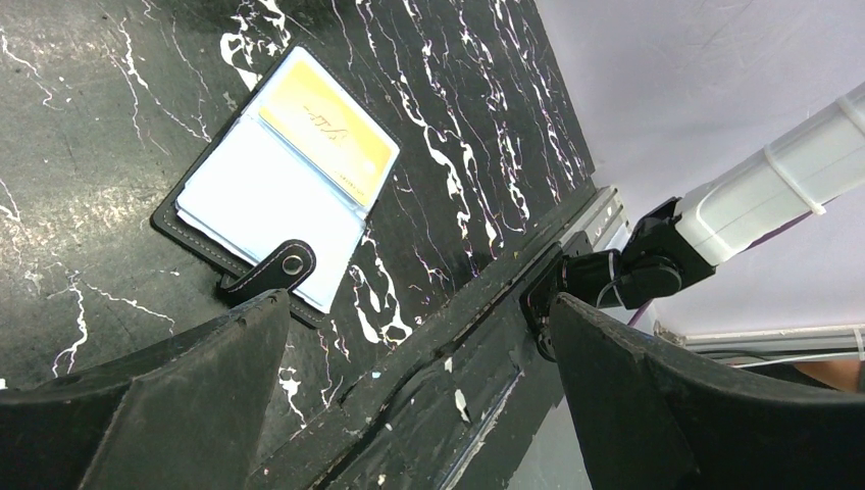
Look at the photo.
Which way — right or left — should the gripper move to back off from the orange-gold credit card? Right.
Straight-line from the fingertips, is the card holder at pixel (287, 265) at most 6 inches away? True or false? True.
The orange-gold credit card remains still. In the picture, must the card holder at pixel (287, 265) travel down or up to get to it? Up.
